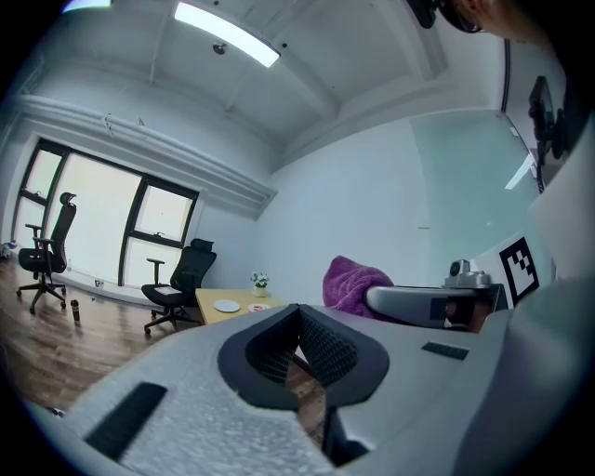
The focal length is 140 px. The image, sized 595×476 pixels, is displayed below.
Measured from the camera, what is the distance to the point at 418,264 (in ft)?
2.59

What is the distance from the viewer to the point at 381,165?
1118 mm

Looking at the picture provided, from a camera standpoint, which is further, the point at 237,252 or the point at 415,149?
the point at 237,252

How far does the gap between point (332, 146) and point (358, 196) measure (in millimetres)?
891

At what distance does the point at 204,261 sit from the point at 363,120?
283.3cm

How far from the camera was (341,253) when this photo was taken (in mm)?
1231

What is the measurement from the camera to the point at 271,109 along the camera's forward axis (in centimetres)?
193.0

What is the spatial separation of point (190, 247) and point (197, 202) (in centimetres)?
68.5

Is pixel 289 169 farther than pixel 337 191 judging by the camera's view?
Yes

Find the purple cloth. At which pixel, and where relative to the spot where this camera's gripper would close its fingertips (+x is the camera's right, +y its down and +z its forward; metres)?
[353,285], offset (0.049, -0.001, 0.028)

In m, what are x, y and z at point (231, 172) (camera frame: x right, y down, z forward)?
(-0.911, -0.867, 1.710)

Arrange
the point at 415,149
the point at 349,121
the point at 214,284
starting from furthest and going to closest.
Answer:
the point at 214,284 > the point at 349,121 > the point at 415,149

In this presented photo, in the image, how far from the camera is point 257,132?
2266mm

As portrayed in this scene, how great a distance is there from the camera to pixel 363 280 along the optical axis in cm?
13.2

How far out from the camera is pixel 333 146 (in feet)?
5.27

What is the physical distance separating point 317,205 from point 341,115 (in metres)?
1.66

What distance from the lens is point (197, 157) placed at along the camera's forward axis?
1393mm

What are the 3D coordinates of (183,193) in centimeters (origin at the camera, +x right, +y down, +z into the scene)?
(-185.7, -68.2, 184.0)
